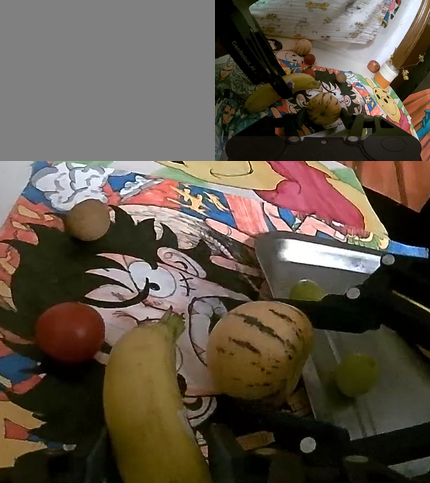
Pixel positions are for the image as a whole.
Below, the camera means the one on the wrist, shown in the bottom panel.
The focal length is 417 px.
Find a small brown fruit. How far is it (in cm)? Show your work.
Pixel: (88, 219)
Opposite edges: (72, 237), (105, 204)
Apparent size = sqrt((105 - 72)^2 + (237 - 204)^2) = 47 px
Actual size ≈ 3.0 cm
Depth = focal length * actual size / apparent size = 417 * 3.0 / 47 = 26.6 cm
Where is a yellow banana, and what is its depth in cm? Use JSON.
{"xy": [155, 439], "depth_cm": 14.8}
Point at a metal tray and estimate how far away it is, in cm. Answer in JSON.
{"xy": [317, 257], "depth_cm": 31.8}
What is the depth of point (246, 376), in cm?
18.6
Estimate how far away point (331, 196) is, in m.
0.445
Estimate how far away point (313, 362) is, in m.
0.248
